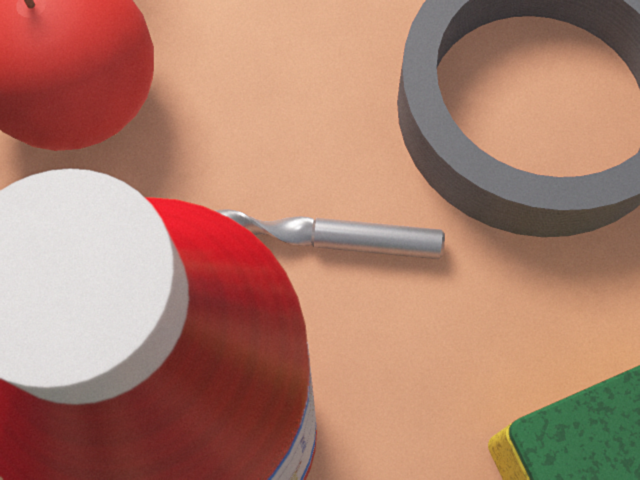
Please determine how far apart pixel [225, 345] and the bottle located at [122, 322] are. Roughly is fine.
That's roughly 29 millimeters.

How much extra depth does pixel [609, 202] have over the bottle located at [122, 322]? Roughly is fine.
Around 151 millimeters deeper.

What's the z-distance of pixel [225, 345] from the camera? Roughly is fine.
It's 135 millimeters away.

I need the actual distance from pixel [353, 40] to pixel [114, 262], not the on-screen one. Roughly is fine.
That's roughly 215 millimeters.

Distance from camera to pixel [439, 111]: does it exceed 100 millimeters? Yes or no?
Yes

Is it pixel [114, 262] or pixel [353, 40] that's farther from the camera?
It would be pixel [353, 40].

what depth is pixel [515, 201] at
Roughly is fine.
About 260 millimeters from the camera.

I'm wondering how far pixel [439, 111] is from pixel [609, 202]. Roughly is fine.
approx 60 millimeters

